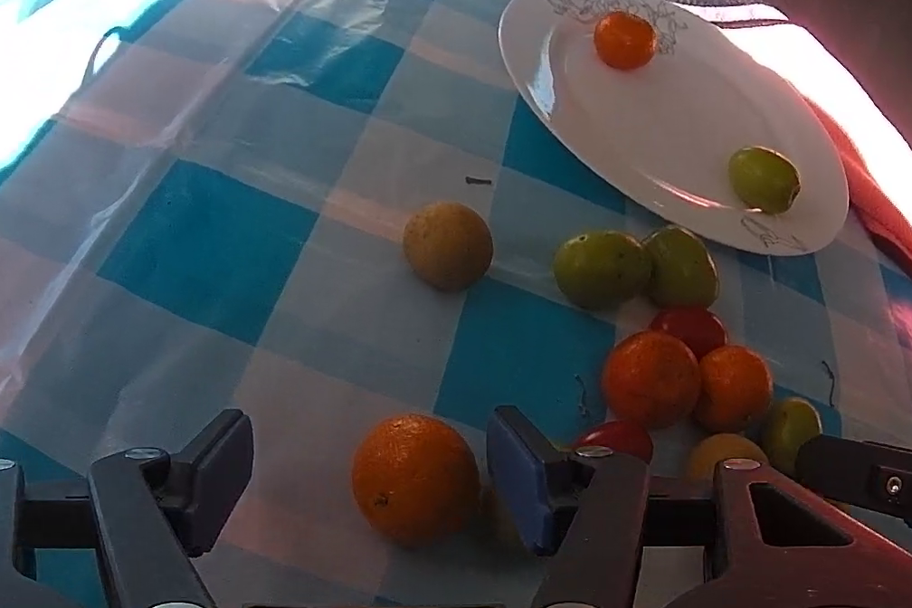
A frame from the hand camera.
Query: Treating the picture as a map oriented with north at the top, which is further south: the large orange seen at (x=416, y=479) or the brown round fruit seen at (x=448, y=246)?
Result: The large orange
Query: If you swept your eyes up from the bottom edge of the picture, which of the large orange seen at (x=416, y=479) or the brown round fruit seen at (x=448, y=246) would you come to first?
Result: The large orange
